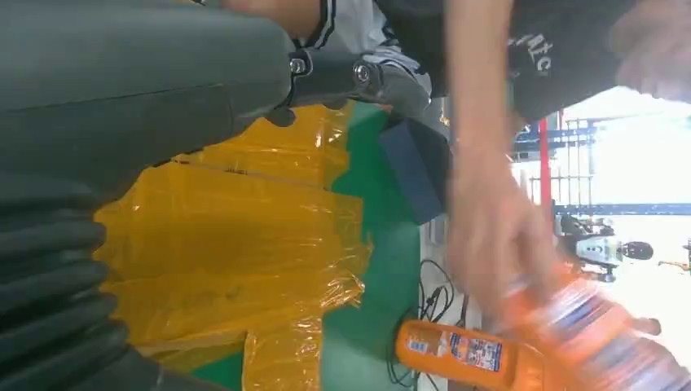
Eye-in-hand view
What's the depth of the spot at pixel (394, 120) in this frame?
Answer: The depth is 59.3 cm.
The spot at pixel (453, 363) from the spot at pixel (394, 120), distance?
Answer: I'd say 40.9 cm.
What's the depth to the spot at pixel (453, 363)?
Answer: The spot at pixel (453, 363) sits about 55.4 cm away.
